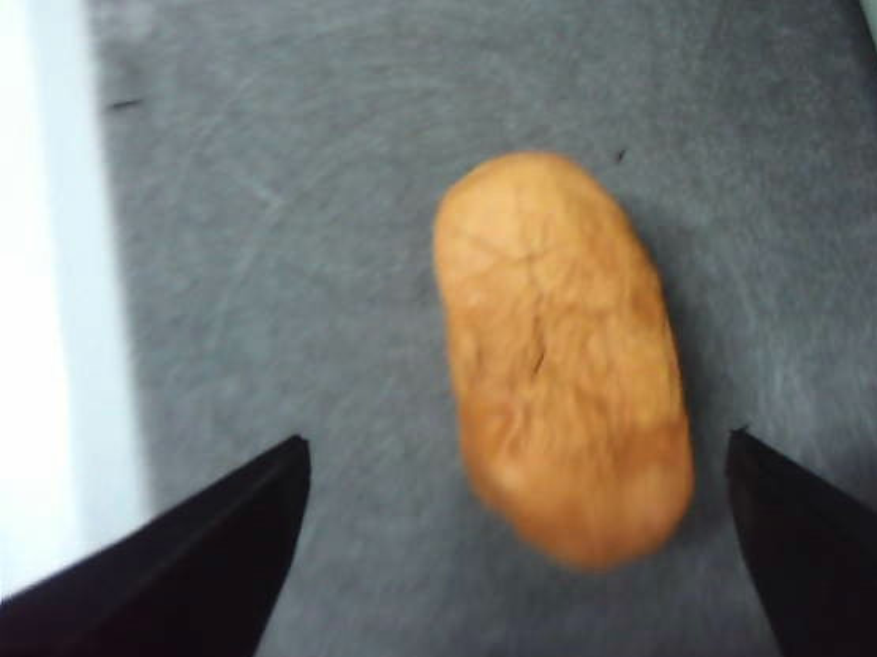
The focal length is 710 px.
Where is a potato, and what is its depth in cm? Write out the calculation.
Pixel: (560, 354)
Edge pixels: (534, 152), (594, 567)
Span in pixels = √((594 - 534)² + (567 - 152)²) = 419 px
True span ≈ 9.0 cm
Distance from the camera = focal length · true span / span in pixels = 710 · 9.0 / 419 = 15.3 cm
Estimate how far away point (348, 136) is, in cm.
20.0
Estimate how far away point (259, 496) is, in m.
0.101
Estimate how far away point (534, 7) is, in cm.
20.7
